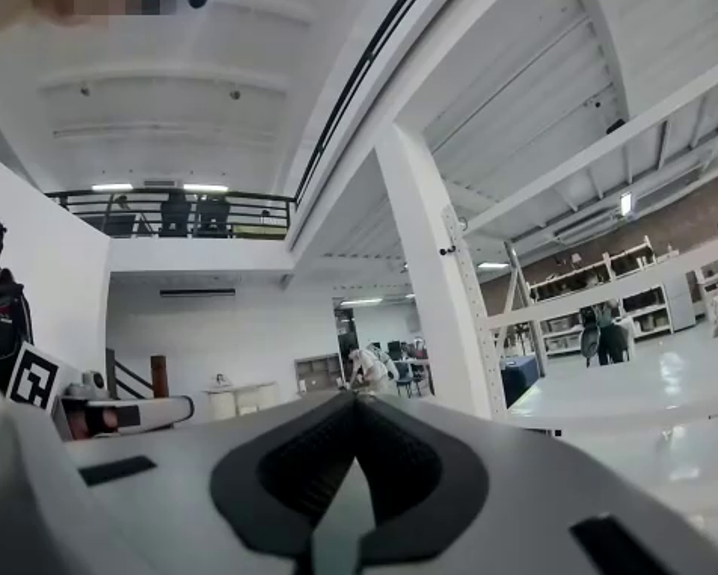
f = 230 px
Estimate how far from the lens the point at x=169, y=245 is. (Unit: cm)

244.4 centimetres.

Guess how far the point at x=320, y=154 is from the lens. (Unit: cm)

268.7 centimetres.

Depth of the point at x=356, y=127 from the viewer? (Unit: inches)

57.9 inches.

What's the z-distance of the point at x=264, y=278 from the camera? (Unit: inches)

169.2 inches.

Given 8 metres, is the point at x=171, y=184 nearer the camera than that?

Yes.

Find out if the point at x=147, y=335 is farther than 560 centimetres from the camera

No.

